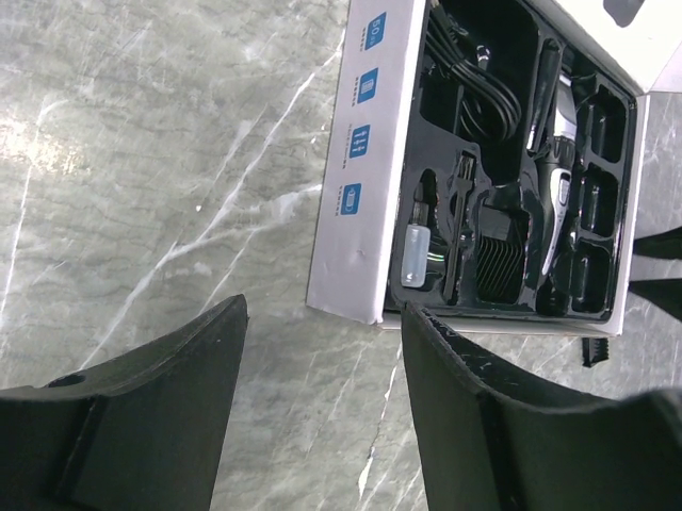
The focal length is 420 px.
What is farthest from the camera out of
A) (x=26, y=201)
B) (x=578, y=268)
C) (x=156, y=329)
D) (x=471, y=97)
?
(x=578, y=268)

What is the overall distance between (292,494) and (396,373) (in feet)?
0.323

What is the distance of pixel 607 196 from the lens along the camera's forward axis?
0.340 meters

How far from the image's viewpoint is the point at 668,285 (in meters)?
0.437

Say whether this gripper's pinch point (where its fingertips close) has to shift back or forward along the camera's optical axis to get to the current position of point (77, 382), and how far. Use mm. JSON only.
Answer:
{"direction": "back", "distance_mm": 75}

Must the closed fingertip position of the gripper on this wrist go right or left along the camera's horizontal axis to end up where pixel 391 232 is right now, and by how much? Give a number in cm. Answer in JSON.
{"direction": "right", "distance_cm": 3.0}

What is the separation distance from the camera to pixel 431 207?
0.711ft

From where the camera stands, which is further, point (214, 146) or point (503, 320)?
point (503, 320)

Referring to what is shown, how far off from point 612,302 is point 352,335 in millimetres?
231

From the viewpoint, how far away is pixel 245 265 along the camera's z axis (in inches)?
8.47

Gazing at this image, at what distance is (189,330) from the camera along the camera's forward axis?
109mm

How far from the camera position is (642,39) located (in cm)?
30.5

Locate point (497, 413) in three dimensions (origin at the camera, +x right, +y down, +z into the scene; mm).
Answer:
(23, 22, 60)

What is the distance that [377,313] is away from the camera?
0.187m

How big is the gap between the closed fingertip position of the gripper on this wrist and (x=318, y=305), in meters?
0.076

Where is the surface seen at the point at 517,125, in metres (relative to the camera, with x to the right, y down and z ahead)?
(0.111, -0.083, 0.258)

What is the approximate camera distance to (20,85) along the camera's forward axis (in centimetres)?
15.8

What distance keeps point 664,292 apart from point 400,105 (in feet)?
1.351

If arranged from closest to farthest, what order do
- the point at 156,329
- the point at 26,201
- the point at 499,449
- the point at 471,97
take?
the point at 499,449 < the point at 26,201 < the point at 156,329 < the point at 471,97

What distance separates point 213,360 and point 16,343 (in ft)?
0.347

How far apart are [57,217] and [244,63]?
0.113 metres

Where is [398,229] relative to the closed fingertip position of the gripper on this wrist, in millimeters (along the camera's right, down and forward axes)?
(34, -32, 52)

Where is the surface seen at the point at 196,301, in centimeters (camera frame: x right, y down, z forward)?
(-6.9, 2.1, 20.2)

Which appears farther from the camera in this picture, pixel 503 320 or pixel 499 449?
pixel 503 320

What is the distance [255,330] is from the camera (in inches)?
8.68

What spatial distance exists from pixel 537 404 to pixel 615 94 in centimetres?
35.4
